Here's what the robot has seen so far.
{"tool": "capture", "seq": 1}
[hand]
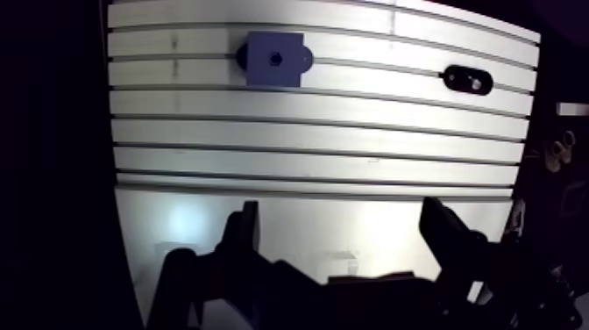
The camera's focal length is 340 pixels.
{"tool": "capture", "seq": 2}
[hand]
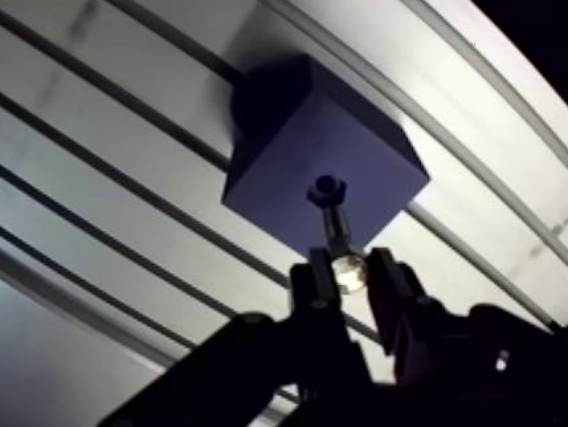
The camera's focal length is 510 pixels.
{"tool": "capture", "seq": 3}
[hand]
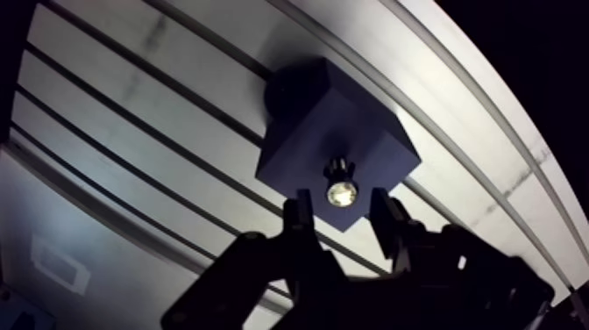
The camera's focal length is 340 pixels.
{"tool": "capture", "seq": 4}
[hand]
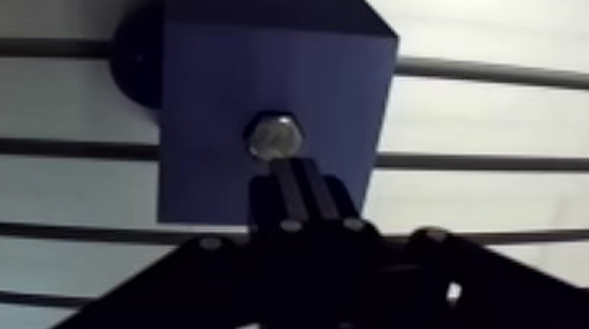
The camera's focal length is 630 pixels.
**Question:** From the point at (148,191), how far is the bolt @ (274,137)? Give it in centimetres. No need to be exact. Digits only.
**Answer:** 11

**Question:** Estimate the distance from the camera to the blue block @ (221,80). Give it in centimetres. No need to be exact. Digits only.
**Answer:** 19

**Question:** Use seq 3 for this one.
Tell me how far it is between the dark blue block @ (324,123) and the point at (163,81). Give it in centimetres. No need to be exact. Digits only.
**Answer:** 15

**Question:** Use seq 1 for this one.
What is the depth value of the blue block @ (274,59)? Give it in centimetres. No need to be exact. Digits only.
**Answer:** 45

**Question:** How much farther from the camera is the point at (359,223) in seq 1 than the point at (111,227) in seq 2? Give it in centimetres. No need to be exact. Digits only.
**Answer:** 26

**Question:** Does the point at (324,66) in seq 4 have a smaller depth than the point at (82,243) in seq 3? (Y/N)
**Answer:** Y.

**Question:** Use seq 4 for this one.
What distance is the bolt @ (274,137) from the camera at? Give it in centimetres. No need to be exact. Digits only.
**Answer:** 20

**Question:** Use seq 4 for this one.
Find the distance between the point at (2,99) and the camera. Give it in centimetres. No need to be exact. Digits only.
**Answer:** 25

